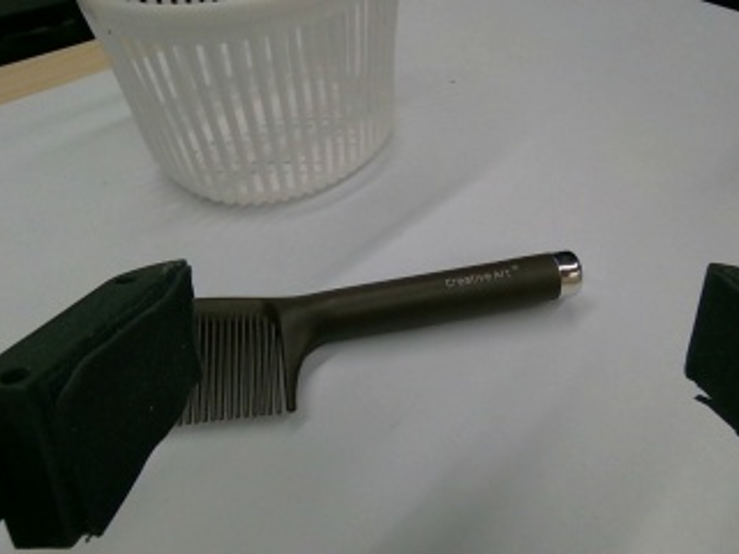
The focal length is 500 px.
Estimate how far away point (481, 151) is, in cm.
27.0
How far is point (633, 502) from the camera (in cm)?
14.9
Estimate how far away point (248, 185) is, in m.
0.22
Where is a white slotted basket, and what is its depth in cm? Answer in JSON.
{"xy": [255, 77], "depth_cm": 18.0}
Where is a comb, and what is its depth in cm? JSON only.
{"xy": [259, 333], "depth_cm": 17.5}
